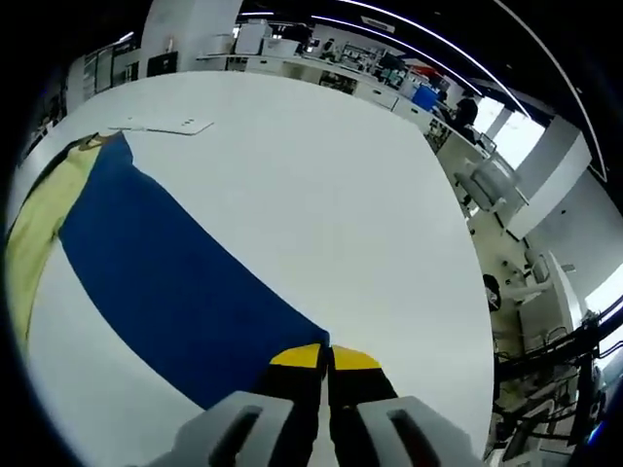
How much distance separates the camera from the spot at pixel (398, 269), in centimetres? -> Roughly 17.8 centimetres.
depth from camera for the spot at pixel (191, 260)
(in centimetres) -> Roughly 12.5 centimetres.
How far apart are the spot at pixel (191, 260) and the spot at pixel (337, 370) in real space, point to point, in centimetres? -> Roughly 11.8 centimetres.
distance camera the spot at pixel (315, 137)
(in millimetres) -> Roughly 276 millimetres.
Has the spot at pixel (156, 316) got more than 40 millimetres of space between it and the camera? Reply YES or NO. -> YES.
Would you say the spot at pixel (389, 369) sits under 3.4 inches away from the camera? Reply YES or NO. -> NO.
